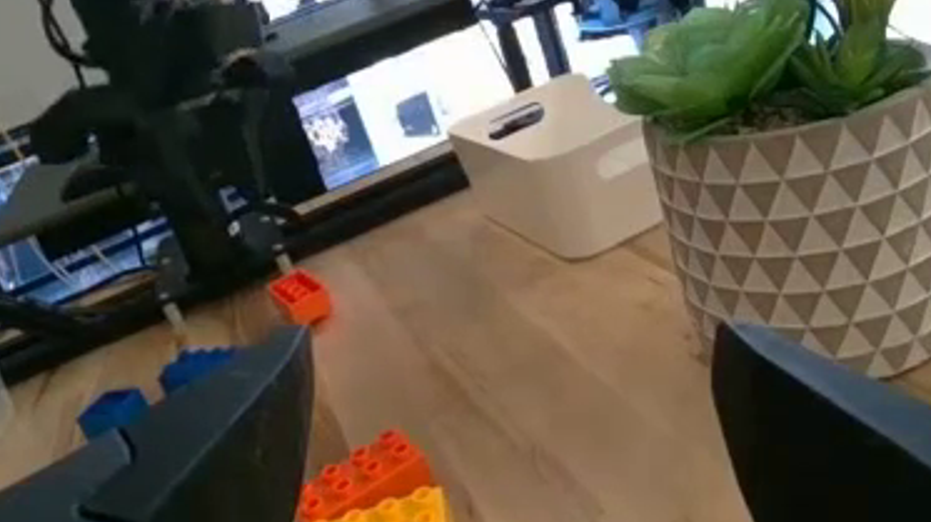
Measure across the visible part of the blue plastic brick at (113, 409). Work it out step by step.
True span ≈ 4.3 cm
Edge pixels: (81, 422), (144, 398)
Span in pixels = √((144 - 81)² + (422 - 398)²) = 67 px
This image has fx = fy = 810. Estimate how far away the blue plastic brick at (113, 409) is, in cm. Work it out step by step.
Depth = focal length · true span / span in pixels = 810 · 4.3 / 67 = 52.0 cm
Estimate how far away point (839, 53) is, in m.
0.338
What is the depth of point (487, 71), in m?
3.210
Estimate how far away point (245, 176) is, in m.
0.543
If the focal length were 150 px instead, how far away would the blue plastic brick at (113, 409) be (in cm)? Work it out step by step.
Depth = focal length · true span / span in pixels = 150 · 4.3 / 67 = 9.6 cm
